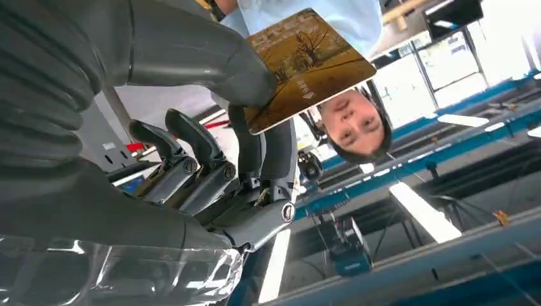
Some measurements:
Q1. Estimate the distance between the camera and pixel column 87, row 146.
A1. approximately 123 cm

Q2. Checking: how far is pixel column 118, row 177 from my camera right now?
A2. approximately 124 cm

Q3. Measure how far pixel column 87, row 146 and pixel column 118, row 177 are from each other.
A3. approximately 20 cm

